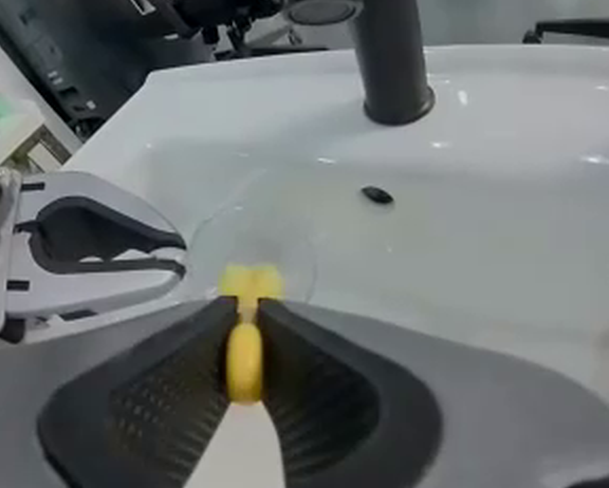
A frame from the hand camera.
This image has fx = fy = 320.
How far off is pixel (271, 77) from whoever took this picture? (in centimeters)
26.1
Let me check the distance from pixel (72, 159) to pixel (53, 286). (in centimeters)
26.8
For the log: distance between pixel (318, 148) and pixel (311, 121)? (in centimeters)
2.8
